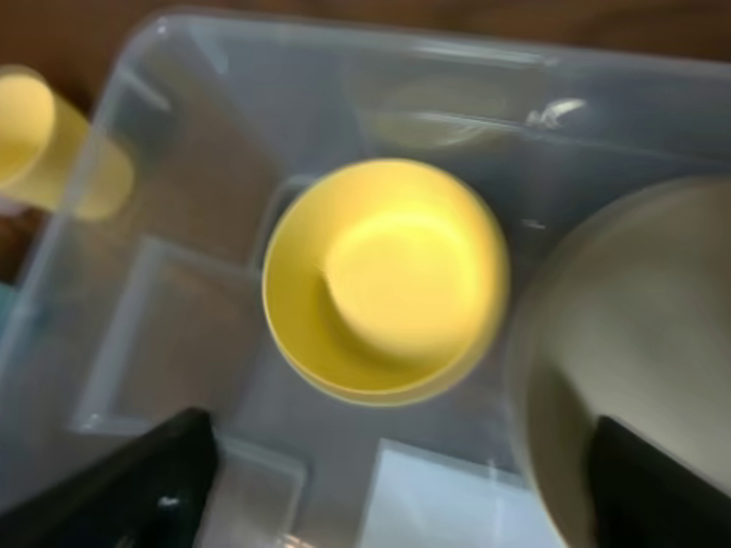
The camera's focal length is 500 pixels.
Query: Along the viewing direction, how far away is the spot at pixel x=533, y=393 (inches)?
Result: 7.1 in
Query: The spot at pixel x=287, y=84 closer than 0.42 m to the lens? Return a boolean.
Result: true
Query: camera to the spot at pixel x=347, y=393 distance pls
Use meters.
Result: 0.236 m
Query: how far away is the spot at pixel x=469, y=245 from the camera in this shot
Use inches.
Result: 10.1 in
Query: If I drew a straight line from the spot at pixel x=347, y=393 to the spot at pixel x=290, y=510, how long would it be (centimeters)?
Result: 10.0 cm
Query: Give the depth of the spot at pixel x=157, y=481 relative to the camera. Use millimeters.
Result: 76 mm
